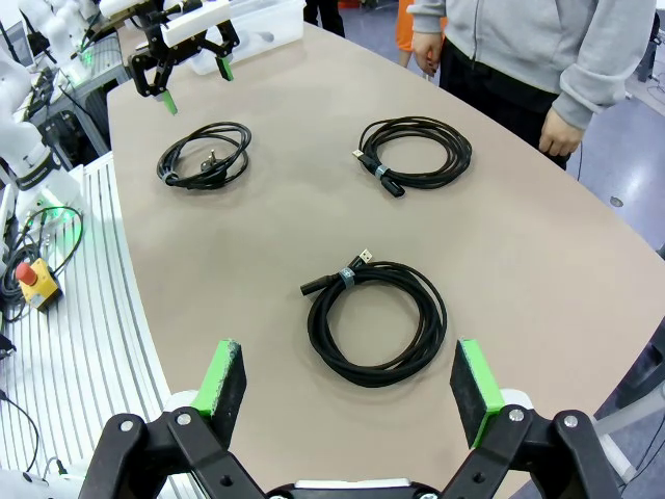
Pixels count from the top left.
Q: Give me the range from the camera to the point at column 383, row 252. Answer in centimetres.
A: 42.8cm.
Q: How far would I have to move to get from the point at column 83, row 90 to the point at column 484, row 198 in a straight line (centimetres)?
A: 196.7cm.
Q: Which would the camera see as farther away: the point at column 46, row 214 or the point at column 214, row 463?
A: The point at column 46, row 214.
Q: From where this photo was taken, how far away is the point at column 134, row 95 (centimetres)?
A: 79.6cm.
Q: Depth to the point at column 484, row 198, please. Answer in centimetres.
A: 46.1cm.
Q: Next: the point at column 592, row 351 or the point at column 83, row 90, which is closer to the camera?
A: The point at column 592, row 351.
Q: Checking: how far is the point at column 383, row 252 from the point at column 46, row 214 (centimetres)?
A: 84.1cm.
